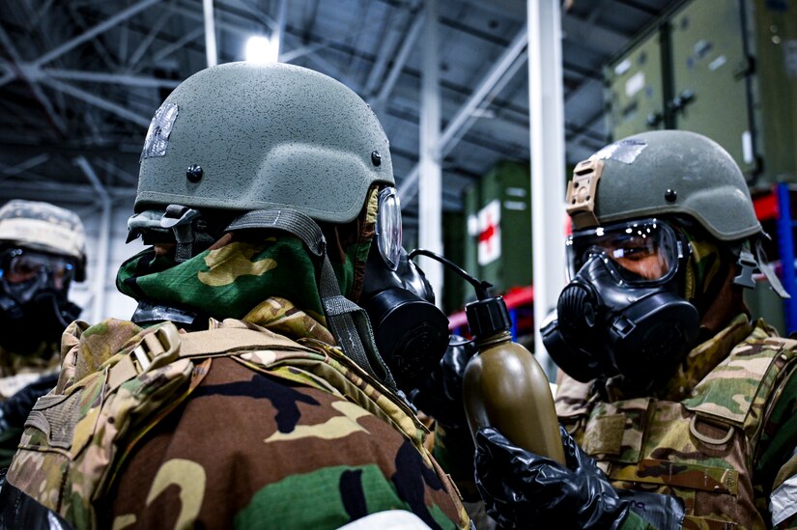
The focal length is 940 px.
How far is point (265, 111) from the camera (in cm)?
93.6
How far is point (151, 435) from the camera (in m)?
0.745
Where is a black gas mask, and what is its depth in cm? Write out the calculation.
Location: (401, 301)
Opposite edges: (380, 193), (416, 382)
Span in pixels = √((416 − 380)² + (382 − 193)²) = 192 px
Real span ≈ 20.6 cm
Depth = focal length × real span / span in pixels = 940 × 20.6 / 192 = 100.9 cm
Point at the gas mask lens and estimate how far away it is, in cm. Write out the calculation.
Location: (629, 250)
Opposite edges: (566, 246), (682, 253)
Span in pixels = √((682 − 566)² + (253 − 246)²) = 116 px
Real span ≈ 16.2 cm
Depth = focal length × real span / span in pixels = 940 × 16.2 / 116 = 131.3 cm
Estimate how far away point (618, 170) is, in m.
1.365
